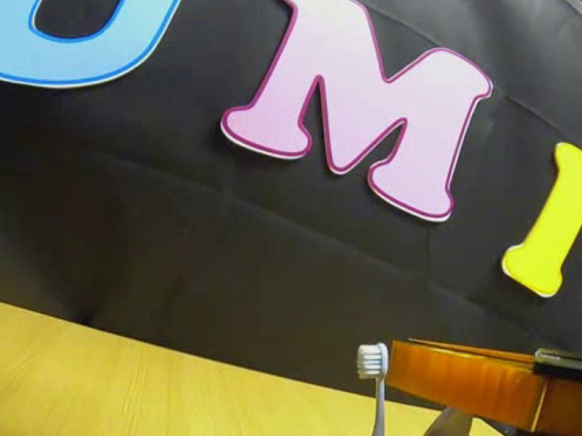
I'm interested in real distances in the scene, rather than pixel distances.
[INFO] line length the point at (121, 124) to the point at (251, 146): 16.6 centimeters.
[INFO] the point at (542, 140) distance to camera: 69.1 centimeters.
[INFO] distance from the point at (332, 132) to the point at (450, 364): 44.6 centimeters.
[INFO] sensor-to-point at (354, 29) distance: 58.4 centimeters.
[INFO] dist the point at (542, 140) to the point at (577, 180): 11.2 centimeters.
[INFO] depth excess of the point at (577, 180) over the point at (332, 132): 11.6 centimeters.
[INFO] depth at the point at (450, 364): 19.8 centimeters.
